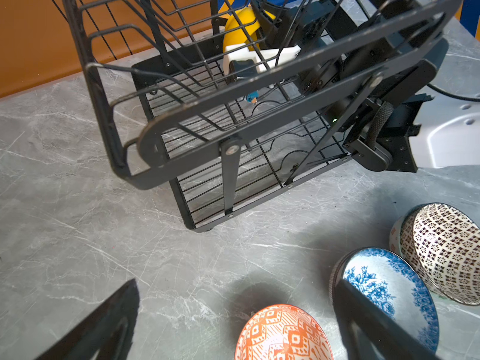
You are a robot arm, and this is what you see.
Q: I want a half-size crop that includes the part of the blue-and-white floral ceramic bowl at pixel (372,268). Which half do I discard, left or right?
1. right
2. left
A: 2. left
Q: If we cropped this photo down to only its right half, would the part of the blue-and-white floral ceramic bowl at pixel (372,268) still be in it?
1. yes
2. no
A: 1. yes
